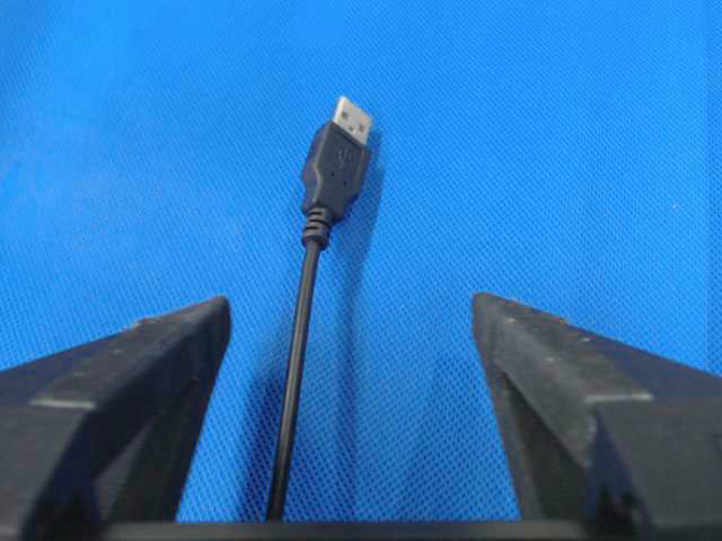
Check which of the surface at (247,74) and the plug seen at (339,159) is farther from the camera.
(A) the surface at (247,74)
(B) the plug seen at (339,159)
(A)
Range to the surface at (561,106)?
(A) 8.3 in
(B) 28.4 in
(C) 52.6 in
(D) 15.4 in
(A)
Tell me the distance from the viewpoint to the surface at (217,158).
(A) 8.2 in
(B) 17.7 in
(A)
